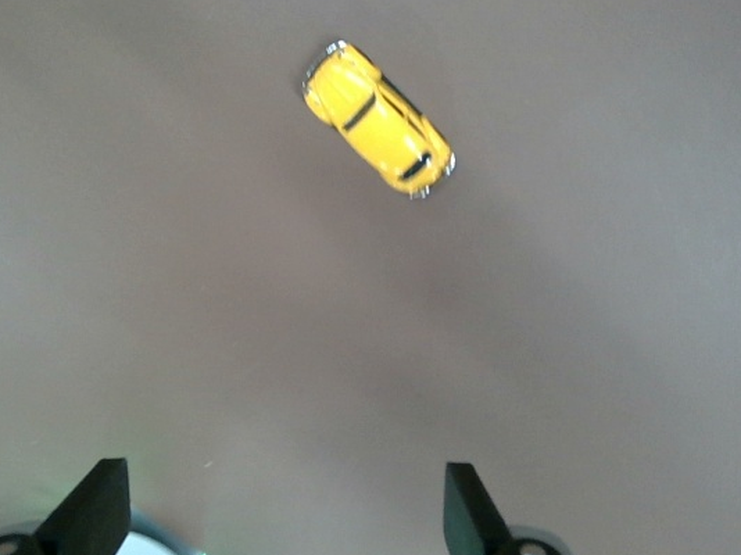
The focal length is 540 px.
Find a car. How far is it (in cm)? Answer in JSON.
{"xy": [346, 89], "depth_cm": 33.0}
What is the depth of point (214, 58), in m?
0.36
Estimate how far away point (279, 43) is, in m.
0.35
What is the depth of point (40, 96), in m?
0.38
